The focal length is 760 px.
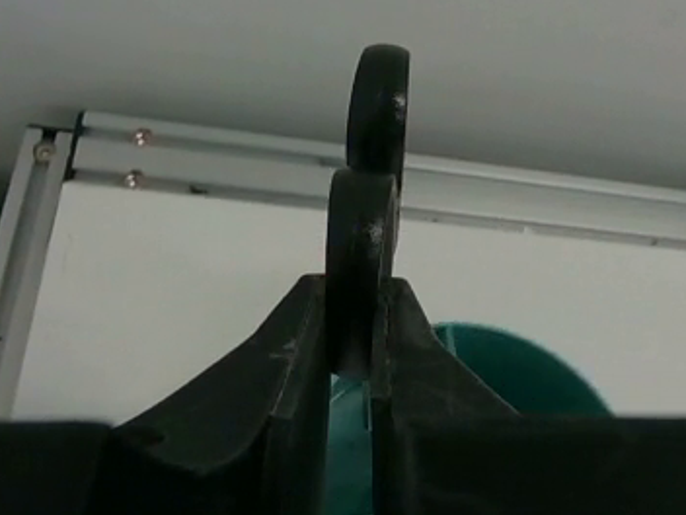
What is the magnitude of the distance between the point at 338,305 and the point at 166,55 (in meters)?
0.346

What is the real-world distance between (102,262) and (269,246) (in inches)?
3.47

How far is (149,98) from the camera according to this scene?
18.52 inches

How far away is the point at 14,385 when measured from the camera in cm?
37.2

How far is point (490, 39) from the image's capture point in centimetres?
42.0

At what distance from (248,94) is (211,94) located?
0.89 inches

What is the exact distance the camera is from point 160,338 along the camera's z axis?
393 mm

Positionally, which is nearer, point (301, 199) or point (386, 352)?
point (386, 352)

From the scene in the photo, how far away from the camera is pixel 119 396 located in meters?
0.378

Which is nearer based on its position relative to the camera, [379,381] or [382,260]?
[379,381]

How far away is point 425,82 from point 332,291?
0.345m

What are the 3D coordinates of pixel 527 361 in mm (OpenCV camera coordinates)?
(80, 45, 331)

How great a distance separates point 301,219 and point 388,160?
0.303 metres

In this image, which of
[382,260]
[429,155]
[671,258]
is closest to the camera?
[382,260]

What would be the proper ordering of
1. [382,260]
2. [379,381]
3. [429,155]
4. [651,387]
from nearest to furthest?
[379,381], [382,260], [651,387], [429,155]

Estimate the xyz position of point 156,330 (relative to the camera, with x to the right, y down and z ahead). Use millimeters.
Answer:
(-94, 37, 394)

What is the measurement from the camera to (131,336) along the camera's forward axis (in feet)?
1.281

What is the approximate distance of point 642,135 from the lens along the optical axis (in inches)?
19.45

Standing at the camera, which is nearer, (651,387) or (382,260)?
(382,260)

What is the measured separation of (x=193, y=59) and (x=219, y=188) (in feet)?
0.250

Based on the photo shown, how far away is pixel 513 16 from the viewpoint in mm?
404

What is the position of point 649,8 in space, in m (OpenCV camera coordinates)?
(0.166, -0.134, 0.396)

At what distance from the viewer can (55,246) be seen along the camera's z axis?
40.2cm
